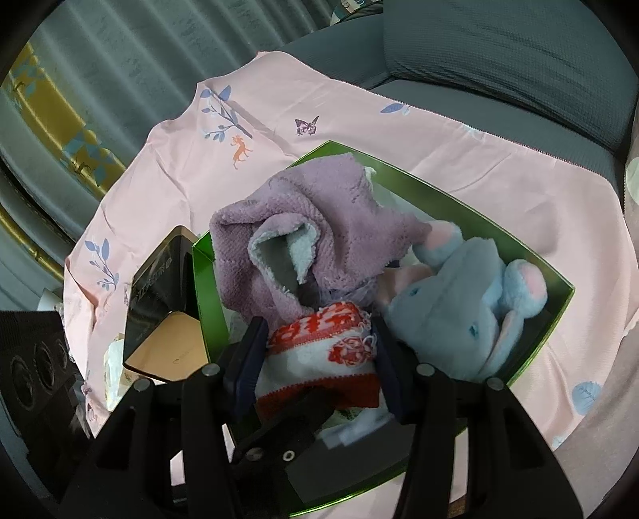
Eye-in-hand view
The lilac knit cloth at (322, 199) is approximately 10.9 cm in width.
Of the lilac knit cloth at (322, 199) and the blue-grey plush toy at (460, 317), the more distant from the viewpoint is the lilac knit cloth.
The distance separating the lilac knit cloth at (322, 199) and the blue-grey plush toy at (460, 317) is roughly 9.6 cm.
